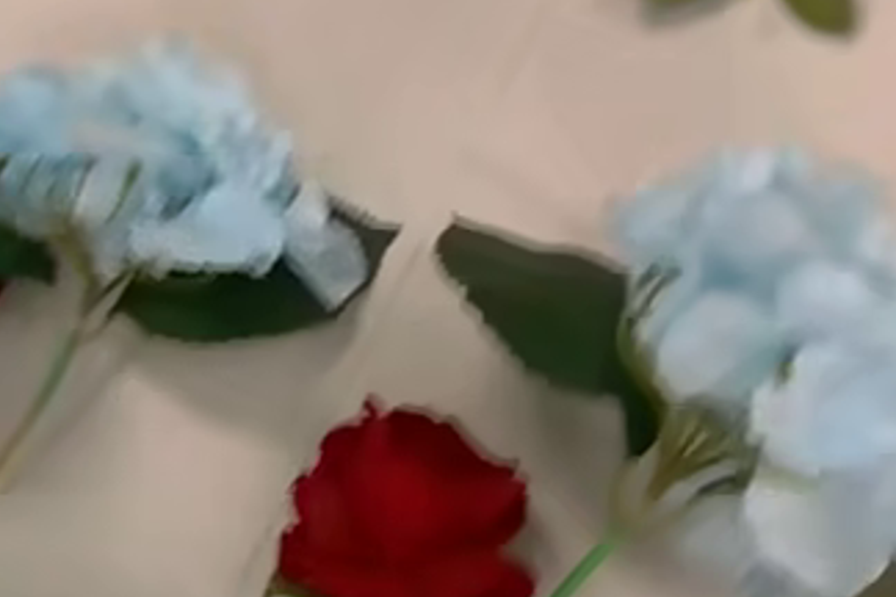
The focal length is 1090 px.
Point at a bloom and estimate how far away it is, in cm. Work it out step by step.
Position in the image: (402, 523)
Endpoints: (311, 472), (533, 592)
Size in pixels = √((533 − 311)² + (592 − 472)²) = 252 px
True size ≈ 7.8 cm
Distance = focal length × true size ÷ size in pixels = 1090 × 7.8 ÷ 252 = 33.7 cm
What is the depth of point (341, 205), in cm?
44.2
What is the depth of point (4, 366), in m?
0.464
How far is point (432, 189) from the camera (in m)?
0.436
